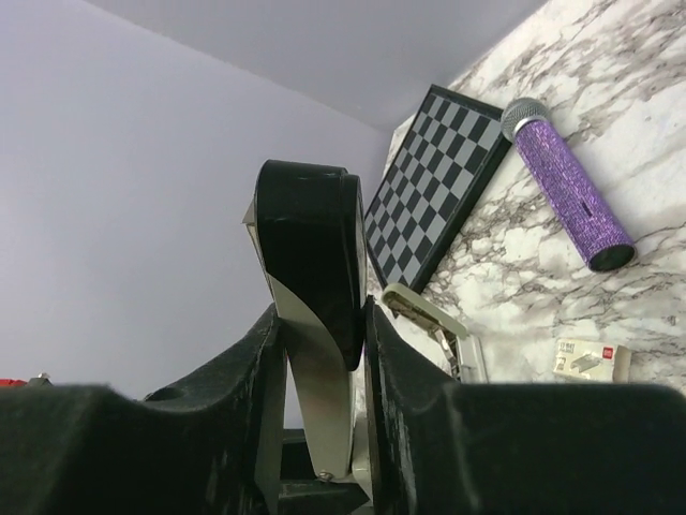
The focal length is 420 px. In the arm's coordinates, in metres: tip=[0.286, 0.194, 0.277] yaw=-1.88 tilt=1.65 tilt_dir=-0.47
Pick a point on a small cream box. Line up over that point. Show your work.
Small cream box: at (587, 359)
Going straight down, the gripper lands: right of the picture
Error right in the picture ≈ -0.054 m
Error up in the picture ≈ 0.096 m
Picture right, in the arm's axes = (cos(yaw), sin(yaw)) = (cos(-1.88), sin(-1.88)) = (-0.304, -0.953)
Picture up, in the arm's axes = (-sin(yaw), cos(yaw)) = (0.953, -0.304)
Move = error right × picture right + error up × picture up = -0.054 × (-0.304, -0.953) + 0.096 × (0.953, -0.304) = (0.108, 0.022) m
Goal = tip + move = (0.286, 0.194) + (0.108, 0.022) = (0.394, 0.216) m
Distance to move = √(0.108² + 0.022²) = 0.110 m
Lined up to begin with (within 0.02 m)? 0.110 ≥ 0.02, so no
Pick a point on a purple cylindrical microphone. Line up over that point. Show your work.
Purple cylindrical microphone: at (568, 192)
Going straight down, the gripper lands: right of the picture
Error right in the picture ≈ 0.019 m (measured in the arm's xy plane; from this camera angle, the point appears left of the landing spot)
Error up in the picture ≈ 0.217 m
Picture right, in the arm's axes = (cos(yaw), sin(yaw)) = (cos(-1.88), sin(-1.88)) = (-0.304, -0.953)
Picture up, in the arm's axes = (-sin(yaw), cos(yaw)) = (0.953, -0.304)
Move = error right × picture right + error up × picture up = 0.019 × (-0.304, -0.953) + 0.217 × (0.953, -0.304) = (0.201, -0.084) m
Goal = tip + move = (0.286, 0.194) + (0.201, -0.084) = (0.487, 0.110) m
Distance to move = √(0.201² + (-0.084)²) = 0.218 m
Lined up to begin with (within 0.02 m)? 0.218 ≥ 0.02, so no
